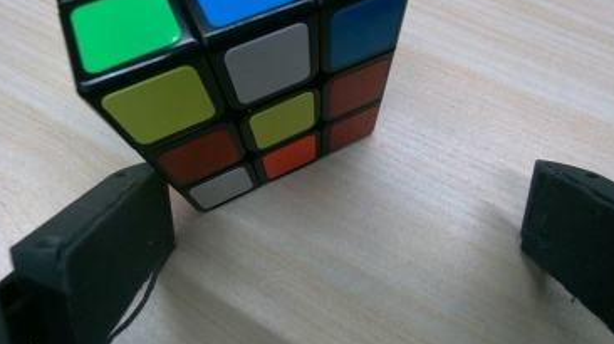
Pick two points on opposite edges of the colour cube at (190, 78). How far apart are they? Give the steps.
Actual size ~ 5.6 cm
Endpoints: (76, 78), (386, 78)
Size in pixels = 386 - 76 = 310 px
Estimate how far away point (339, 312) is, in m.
0.09
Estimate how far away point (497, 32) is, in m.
0.13
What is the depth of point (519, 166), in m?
0.11
